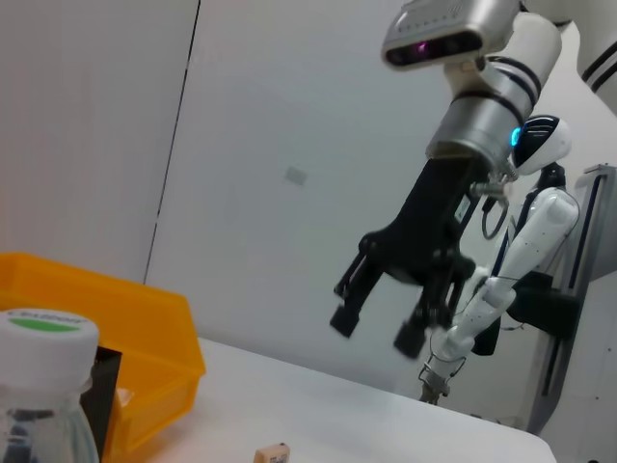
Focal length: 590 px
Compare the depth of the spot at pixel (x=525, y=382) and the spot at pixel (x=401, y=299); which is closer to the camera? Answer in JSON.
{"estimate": "spot at pixel (x=401, y=299)"}
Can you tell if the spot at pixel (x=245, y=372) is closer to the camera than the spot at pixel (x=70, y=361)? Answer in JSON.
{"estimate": false}
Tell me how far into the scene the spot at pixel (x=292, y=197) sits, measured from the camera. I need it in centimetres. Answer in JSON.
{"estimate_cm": 84.6}
